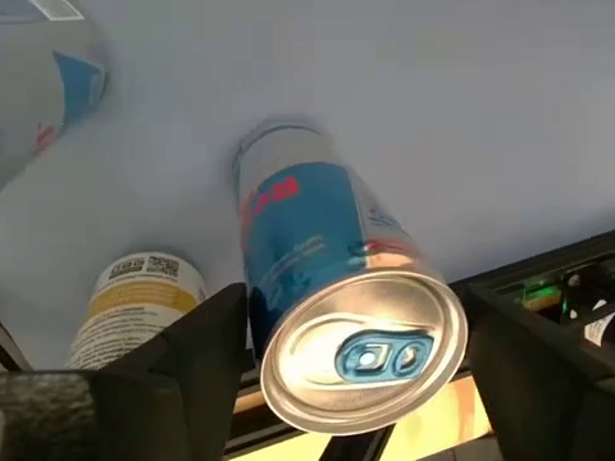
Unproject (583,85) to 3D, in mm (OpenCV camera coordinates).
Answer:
(156, -82, 229)

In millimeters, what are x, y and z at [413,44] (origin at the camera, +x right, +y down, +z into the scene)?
(51, -90, 199)

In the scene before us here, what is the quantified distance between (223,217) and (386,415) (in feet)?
0.45

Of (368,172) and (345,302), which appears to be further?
(368,172)

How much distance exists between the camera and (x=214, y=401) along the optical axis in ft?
0.26

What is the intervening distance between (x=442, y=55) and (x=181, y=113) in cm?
12.9

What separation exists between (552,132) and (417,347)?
0.20 m

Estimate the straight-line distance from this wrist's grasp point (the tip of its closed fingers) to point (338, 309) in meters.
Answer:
0.01

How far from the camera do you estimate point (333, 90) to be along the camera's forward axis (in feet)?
0.66

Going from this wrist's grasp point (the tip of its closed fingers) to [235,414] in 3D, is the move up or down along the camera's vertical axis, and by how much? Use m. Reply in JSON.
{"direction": "down", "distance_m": 0.103}

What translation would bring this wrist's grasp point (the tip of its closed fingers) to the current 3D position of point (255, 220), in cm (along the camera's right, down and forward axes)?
(-3.0, -2.2, 2.6)

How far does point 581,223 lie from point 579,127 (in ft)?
0.23

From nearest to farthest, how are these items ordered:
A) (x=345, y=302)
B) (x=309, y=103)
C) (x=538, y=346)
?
1. (x=538, y=346)
2. (x=345, y=302)
3. (x=309, y=103)

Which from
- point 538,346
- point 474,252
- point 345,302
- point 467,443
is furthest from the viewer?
point 467,443

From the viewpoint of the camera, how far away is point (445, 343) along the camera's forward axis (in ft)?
0.35

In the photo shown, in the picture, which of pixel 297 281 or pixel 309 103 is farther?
pixel 309 103

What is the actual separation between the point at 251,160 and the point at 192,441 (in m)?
0.13

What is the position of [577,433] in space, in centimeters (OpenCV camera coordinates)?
(4.2, 3.2, 6.3)

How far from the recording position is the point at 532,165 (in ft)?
0.81

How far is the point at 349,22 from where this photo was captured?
7.35 inches

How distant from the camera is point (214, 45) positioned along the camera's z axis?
17.9 centimetres

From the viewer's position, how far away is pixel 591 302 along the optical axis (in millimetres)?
258

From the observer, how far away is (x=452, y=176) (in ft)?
0.79

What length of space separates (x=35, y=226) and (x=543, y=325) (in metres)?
0.21

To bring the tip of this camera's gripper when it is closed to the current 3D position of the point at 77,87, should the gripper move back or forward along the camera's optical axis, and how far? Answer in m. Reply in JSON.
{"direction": "forward", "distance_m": 0.028}

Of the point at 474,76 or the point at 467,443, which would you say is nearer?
the point at 474,76

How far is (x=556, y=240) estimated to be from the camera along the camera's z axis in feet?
0.92
